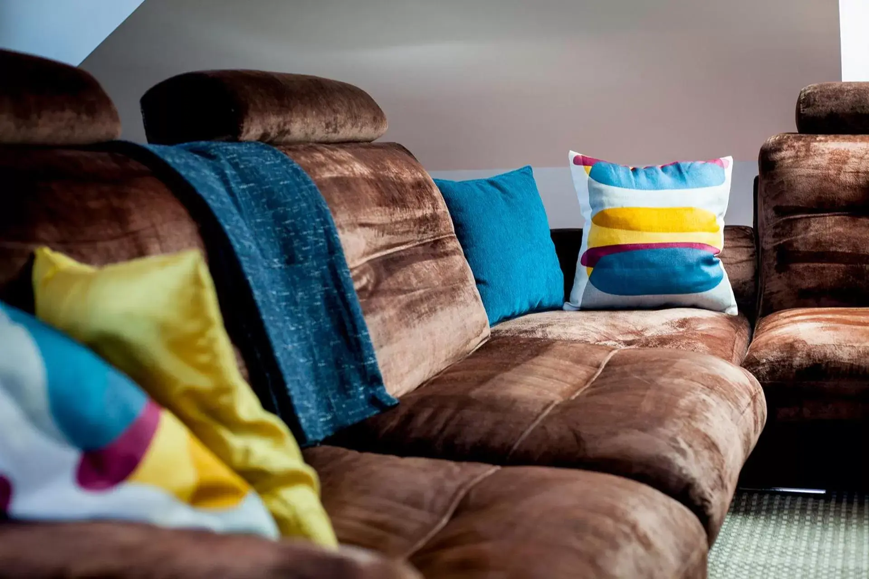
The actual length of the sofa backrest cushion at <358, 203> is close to 0.69 m.
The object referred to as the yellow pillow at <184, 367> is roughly 0.52 m long.
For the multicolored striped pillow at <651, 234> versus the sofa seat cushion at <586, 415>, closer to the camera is the sofa seat cushion.
